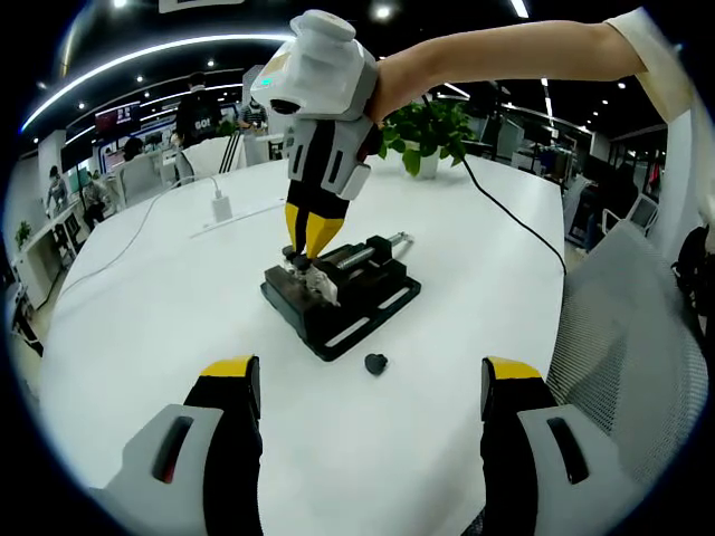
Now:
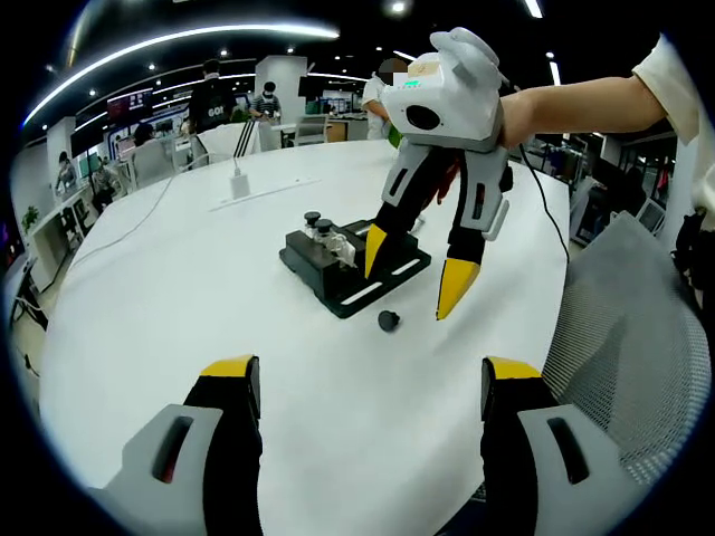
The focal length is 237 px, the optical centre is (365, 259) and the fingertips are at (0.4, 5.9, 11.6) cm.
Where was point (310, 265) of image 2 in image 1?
[290, 306]
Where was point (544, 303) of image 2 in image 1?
[541, 322]
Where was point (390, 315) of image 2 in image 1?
[377, 358]
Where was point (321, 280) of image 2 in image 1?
[302, 324]
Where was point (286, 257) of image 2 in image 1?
[267, 292]
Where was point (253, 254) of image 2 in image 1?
[234, 284]
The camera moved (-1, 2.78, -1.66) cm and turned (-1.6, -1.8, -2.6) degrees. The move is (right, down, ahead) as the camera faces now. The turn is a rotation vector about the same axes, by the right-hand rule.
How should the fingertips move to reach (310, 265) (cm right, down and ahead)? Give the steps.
Same point in image 1: (290, 306)
Lens distortion: small
With the camera's turn undone = (290, 306) rotated by (1.6, 1.8, 2.6) degrees = (297, 296)
Parallax in y = 296 - 265 = 31 px
Pixels from centre = 296 - 259 = 37 px
Depth = (focal length * move down - pixels from centre * move ahead) / parallax = (237 * 2.78 - 37 * (-1.66)) / 31 = (658.86 - (-61.42)) / 31 = 720.28 / 31 = 23.2 cm
Right of the camera: about -5.6 cm
Down from the camera: about 0.5 cm
From the fingertips = (right, down, depth) - fingertips = (-5.6, 0.5, 23.2) - (0.4, 5.9, 11.6) = (-6.0, -5.4, 11.6) cm
If I closed now, would that point be between the fingertips? no
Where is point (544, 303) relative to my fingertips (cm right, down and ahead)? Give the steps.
Same point in image 1: (541, 322)
Lens distortion: too large to triangulate
Depth: about 24.1 cm
Right of the camera: about 23.4 cm
Down from the camera: about 5.7 cm
From the fingertips = (right, down, depth) - fingertips = (23.4, 5.7, 24.1) - (0.4, 5.9, 11.6) = (23.0, -0.2, 12.5) cm
If I closed now, would that point be between the fingertips? no
